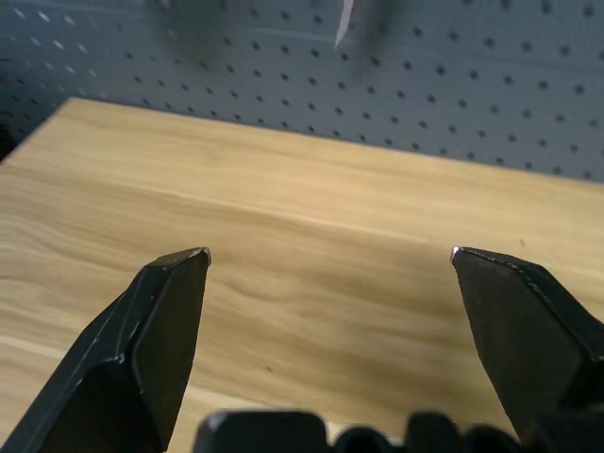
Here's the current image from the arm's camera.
How far apart are the spot at pixel 545,59 and the spot at pixel 496,142 in real space, point to point? Use centimetres. That's roughly 7.0 cm.
Distance of the spot at pixel 218,158 relative to the spot at pixel 163,154? Use centimetres. Roughly 4.8 cm.
Which one is less deep in the scene, the spot at pixel 496,142 or the spot at pixel 545,59? Looks like the spot at pixel 545,59.
please estimate depth for the spot at pixel 163,154
Use centimetres. Somewhere near 31.8 cm.
Find the distance between the spot at pixel 109,91 and the camera. Use centimetres. 35.0 cm, roughly.
Judging from the image, how far is the spot at pixel 8,292 from the spot at pixel 229,234? Use centimetres. It's about 14.8 cm.
